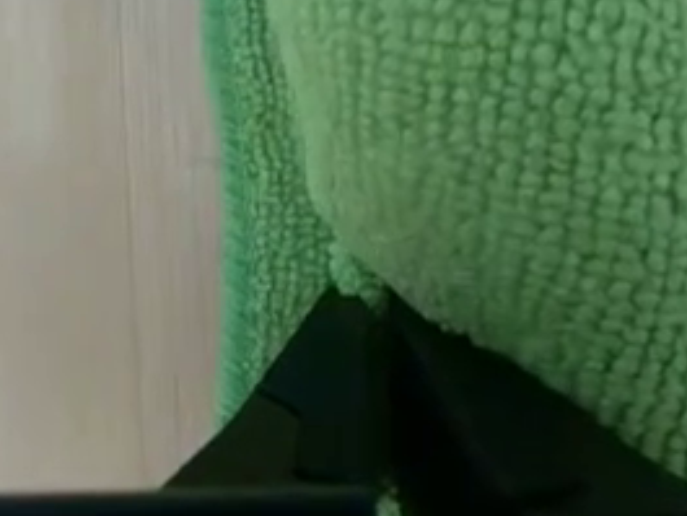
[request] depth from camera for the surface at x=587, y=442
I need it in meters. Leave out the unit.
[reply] 0.068
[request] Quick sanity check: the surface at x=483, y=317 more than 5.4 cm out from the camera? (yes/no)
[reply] Yes
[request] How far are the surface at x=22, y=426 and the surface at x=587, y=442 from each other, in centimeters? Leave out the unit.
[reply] 8.0
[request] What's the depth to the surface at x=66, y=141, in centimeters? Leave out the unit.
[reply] 10.5
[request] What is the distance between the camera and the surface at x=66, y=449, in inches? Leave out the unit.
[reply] 4.6
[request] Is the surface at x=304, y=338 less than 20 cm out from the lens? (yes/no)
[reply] Yes
